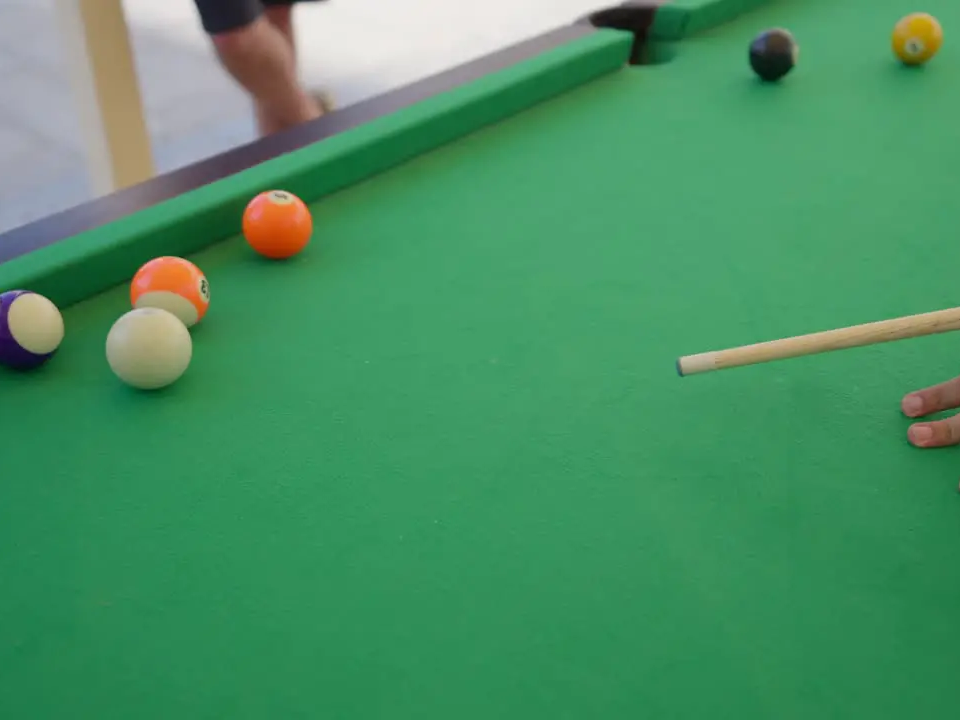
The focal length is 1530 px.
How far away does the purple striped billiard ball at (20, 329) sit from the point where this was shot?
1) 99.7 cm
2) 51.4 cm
1
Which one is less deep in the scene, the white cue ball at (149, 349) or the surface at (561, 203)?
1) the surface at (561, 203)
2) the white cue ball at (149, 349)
2
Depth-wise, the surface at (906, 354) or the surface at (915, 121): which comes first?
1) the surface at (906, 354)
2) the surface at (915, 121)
1
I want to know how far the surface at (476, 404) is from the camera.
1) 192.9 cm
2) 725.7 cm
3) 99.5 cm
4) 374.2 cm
3
